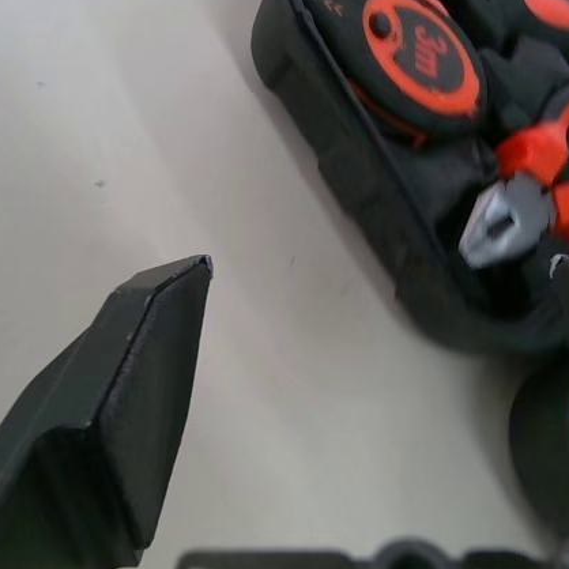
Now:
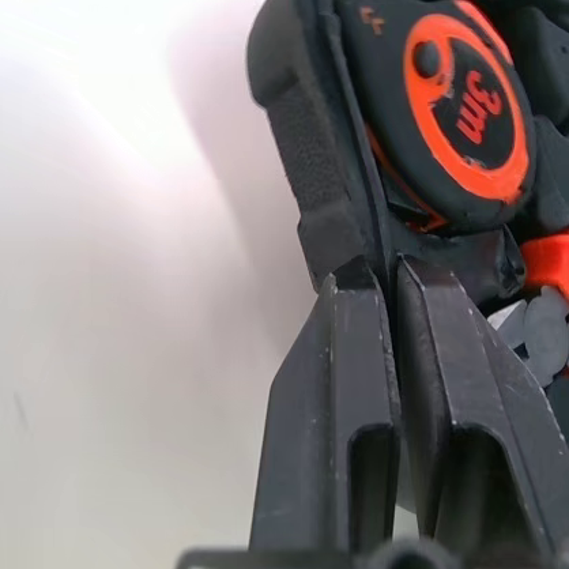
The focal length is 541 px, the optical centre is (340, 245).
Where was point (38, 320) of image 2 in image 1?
[100, 131]
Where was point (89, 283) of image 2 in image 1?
[134, 103]
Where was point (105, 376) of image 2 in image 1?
[160, 175]
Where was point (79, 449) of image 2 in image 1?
[150, 228]
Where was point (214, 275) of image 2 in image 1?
[236, 99]
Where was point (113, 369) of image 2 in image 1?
[166, 170]
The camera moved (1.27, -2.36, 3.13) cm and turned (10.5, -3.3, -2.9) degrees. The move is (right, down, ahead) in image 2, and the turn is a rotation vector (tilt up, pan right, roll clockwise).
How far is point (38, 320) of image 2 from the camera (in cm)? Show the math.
In image 1: (100, 131)
Lens distortion: small
Without the rotation = (100, 131) rotated by (-10.5, 3.3, 2.9) degrees = (145, 223)
Disparity in x = 145 − 38 = 107 px
Pixels from centre = 145 − 340 = -195 px
Depth = (focal length × move right − pixels from centre × move ahead) / disparity = (541 × 1.27 − (-195) × 3.13) / 107 = (687.07 − (-610.35)) / 107 = 1297.42 / 107 = 12.1 cm
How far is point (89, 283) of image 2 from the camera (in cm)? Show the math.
In image 1: (134, 103)
Lens distortion: small
Without the rotation = (134, 103) rotated by (-10.5, 3.3, 2.9) degrees = (179, 198)
Disparity in x = 179 − 89 = 90 px
Pixels from centre = 179 − 340 = -161 px
Depth = (focal length × move right − pixels from centre × move ahead) / disparity = (541 × 1.27 − (-161) × 3.13) / 90 = (687.07 − (-503.93)) / 90 = 1191 / 90 = 13.2 cm
